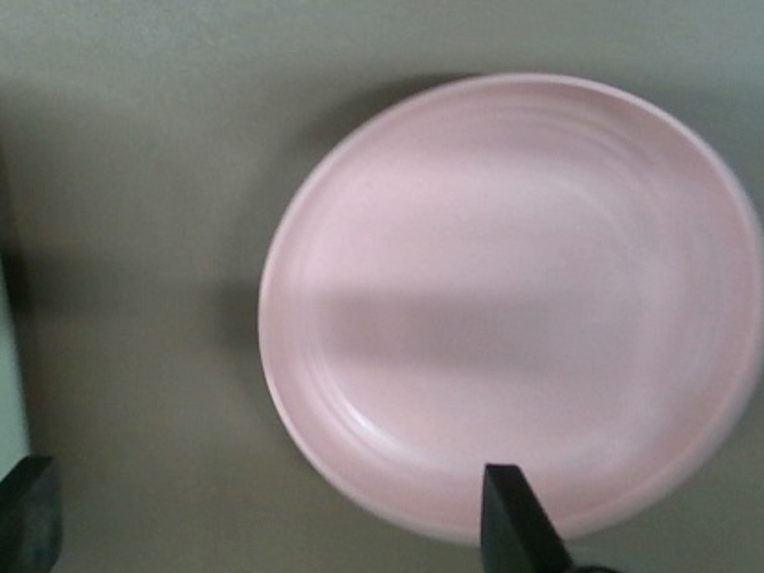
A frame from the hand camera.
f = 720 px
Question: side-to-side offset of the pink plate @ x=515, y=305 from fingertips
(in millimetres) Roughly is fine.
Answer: 94 millimeters right

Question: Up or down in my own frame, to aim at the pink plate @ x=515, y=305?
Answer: up

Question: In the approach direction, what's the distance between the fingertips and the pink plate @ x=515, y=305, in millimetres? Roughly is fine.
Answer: 142 millimeters

